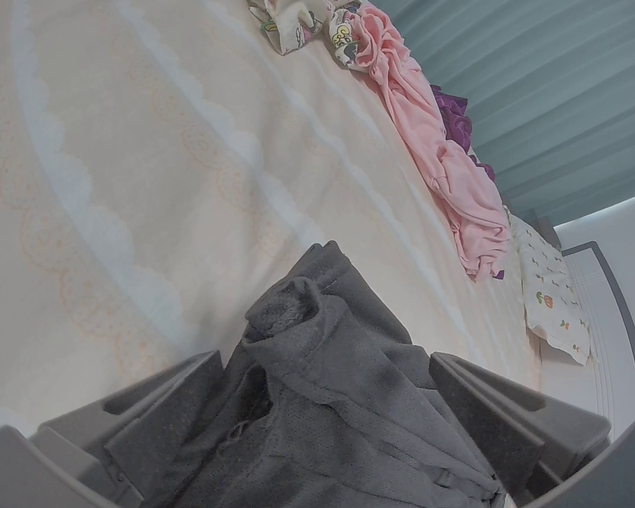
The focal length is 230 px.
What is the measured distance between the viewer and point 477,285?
0.295 m

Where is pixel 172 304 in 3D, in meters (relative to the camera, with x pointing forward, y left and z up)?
(0.076, 0.054, -0.019)

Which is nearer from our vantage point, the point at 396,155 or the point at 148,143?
the point at 148,143

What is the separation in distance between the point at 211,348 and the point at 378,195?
0.160m

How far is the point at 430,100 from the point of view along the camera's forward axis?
0.272 metres

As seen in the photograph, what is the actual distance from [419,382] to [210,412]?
0.119 m

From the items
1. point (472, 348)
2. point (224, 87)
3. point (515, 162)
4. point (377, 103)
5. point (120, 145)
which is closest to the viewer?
point (120, 145)

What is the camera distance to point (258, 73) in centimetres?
13.7

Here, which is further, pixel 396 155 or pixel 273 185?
pixel 396 155

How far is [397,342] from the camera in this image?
12.4 cm

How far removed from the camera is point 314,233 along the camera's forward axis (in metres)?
0.127

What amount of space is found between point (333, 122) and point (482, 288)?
0.330 meters

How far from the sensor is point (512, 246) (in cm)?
71.8

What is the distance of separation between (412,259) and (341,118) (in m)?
0.139

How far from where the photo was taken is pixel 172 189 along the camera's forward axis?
86 millimetres

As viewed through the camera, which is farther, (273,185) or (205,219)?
(273,185)

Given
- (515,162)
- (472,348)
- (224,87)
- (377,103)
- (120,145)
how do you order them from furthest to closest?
(515,162) → (377,103) → (472,348) → (224,87) → (120,145)

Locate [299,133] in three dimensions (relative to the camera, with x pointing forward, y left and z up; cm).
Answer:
(14.4, 1.3, 8.2)

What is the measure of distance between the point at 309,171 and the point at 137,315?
11.9 cm

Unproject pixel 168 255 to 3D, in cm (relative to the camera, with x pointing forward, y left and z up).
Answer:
(8.0, 5.8, -0.1)

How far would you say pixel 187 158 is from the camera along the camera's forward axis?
93 mm

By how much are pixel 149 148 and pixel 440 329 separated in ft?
0.799

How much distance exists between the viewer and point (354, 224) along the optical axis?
15.1 centimetres
